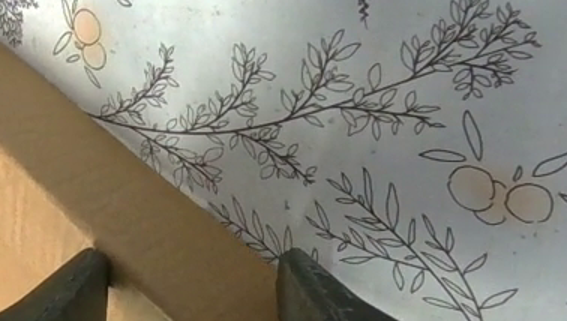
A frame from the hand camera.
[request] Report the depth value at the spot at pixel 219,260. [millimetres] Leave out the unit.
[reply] 158
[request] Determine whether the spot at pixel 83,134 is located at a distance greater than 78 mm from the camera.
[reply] yes
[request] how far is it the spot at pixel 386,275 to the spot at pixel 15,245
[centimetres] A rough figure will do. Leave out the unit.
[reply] 9
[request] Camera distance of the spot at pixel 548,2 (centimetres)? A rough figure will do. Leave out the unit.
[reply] 12
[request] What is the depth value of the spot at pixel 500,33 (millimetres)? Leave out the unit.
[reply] 122
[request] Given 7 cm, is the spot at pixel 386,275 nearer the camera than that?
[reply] no
